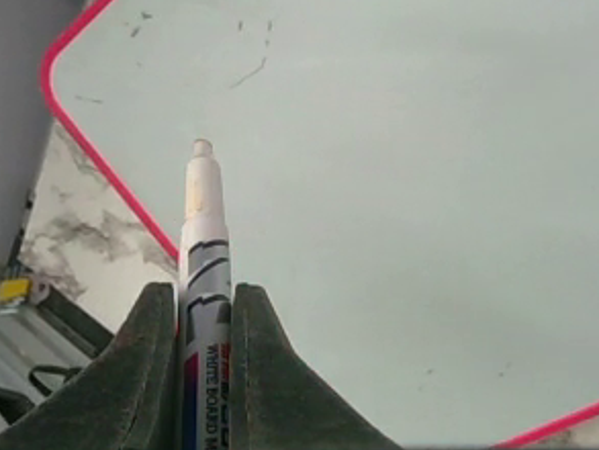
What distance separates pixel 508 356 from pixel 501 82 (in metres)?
0.131

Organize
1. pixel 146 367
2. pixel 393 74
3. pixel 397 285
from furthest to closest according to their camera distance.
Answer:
pixel 397 285, pixel 393 74, pixel 146 367

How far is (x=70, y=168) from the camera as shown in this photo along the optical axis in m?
0.732

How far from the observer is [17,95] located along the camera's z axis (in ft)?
2.534

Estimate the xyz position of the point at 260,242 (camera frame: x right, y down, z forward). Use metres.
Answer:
(-0.020, 0.008, 0.401)

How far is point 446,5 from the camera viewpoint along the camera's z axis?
1.094ft

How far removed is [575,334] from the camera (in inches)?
14.74

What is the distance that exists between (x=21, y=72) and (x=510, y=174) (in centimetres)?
56.5

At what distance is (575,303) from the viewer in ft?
1.208

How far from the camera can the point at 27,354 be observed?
756 millimetres

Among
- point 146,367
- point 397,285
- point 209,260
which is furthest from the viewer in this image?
point 397,285

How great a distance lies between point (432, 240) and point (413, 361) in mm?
65

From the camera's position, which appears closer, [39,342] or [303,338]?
[303,338]

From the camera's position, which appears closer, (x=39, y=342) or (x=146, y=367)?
(x=146, y=367)

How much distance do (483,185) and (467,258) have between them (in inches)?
1.43

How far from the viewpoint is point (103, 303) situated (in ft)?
2.257

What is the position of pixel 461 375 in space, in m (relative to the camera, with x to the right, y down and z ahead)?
(0.077, 0.072, 0.397)

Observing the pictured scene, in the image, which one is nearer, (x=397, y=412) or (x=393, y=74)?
(x=393, y=74)

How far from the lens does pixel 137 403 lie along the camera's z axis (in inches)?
3.48

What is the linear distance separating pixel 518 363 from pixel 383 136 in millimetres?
126

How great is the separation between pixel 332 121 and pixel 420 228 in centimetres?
6.3

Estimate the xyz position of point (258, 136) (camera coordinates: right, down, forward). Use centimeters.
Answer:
(-2.0, -4.2, 38.0)

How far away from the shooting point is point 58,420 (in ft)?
0.272
